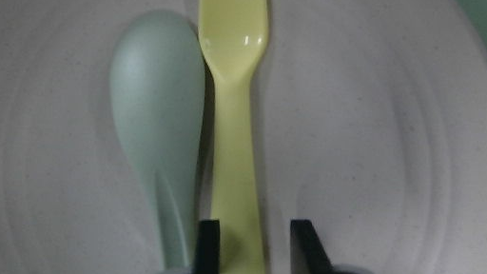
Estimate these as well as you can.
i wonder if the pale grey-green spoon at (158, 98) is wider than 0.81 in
Yes
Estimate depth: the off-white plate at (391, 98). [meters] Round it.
0.16 m
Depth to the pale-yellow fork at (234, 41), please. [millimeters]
164 mm
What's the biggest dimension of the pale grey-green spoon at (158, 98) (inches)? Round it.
3 in
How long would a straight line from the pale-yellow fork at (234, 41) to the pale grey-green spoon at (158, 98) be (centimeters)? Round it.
3 cm
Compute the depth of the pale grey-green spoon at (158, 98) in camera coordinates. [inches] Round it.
6 in
